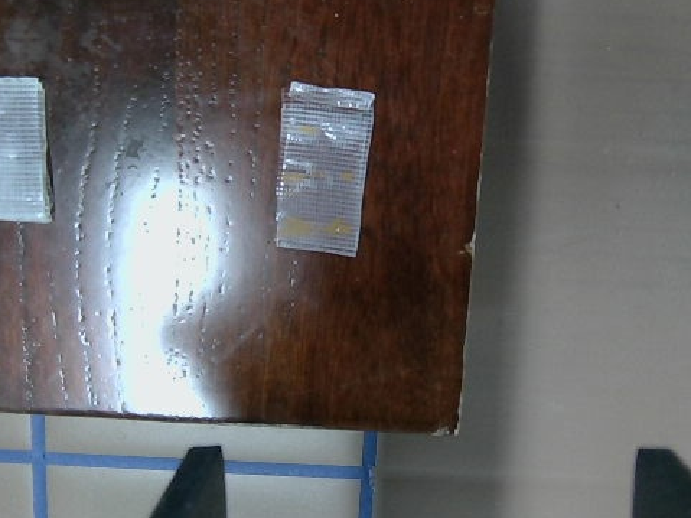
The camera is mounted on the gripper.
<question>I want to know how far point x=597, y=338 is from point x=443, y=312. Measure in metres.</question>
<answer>Approximately 0.259 m</answer>
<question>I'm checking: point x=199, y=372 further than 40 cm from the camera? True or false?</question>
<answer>False</answer>
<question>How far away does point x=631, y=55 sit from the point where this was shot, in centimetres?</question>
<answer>Approximately 43.2 cm</answer>
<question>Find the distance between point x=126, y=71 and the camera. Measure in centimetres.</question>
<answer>Approximately 24.2 cm</answer>
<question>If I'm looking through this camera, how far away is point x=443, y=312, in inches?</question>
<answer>Approximately 10.0 in</answer>
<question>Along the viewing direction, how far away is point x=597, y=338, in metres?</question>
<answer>Approximately 0.468 m</answer>
